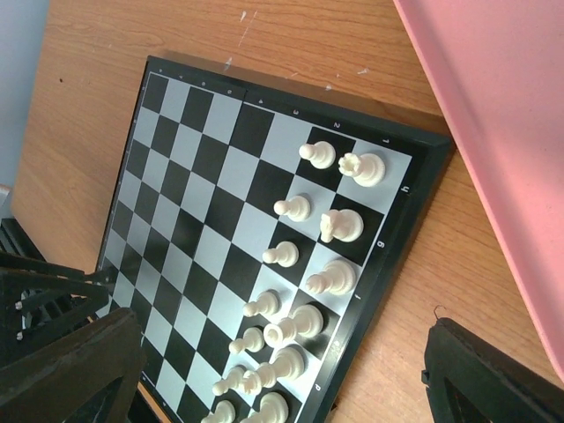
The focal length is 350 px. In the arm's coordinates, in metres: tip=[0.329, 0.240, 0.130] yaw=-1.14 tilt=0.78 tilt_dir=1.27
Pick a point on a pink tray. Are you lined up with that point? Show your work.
Pink tray: pixel (490, 55)
Going straight down, the gripper lands at: (414, 280)
Error right in the picture ≈ 0.038 m
Error up in the picture ≈ 0.114 m
Picture right, in the arm's axes = (cos(yaw), sin(yaw)) = (cos(-1.14), sin(-1.14)) = (0.418, -0.909)
Picture up, in the arm's axes = (-sin(yaw), cos(yaw)) = (0.909, 0.418)
Move = error right × picture right + error up × picture up = 0.038 × (0.418, -0.909) + 0.114 × (0.909, 0.418) = (0.120, 0.013) m
Target = tip + move = (0.329, 0.240) + (0.120, 0.013) = (0.449, 0.253) m
Distance to move = √(0.120² + 0.013²) = 0.121 m
Lined up (within 0.02 m)? 0.121 ≥ 0.02, so no
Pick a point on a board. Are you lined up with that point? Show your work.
Board: pixel (212, 159)
Going straight down, the gripper lands at: (414, 280)
Error right in the picture ≈ -0.144 m
Error up in the picture ≈ 0.078 m
Picture right, in the arm's axes = (cos(yaw), sin(yaw)) = (cos(-1.14), sin(-1.14)) = (0.418, -0.909)
Picture up, in the arm's axes = (-sin(yaw), cos(yaw)) = (0.909, 0.418)
Move = error right × picture right + error up × picture up = -0.144 × (0.418, -0.909) + 0.078 × (0.909, 0.418) = (0.011, 0.163) m
Target = tip + move = (0.329, 0.240) + (0.011, 0.163) = (0.340, 0.403) m
Distance to move = √(0.011² + 0.163²) = 0.163 m
Lined up (within 0.02 m)? 0.163 ≥ 0.02, so no
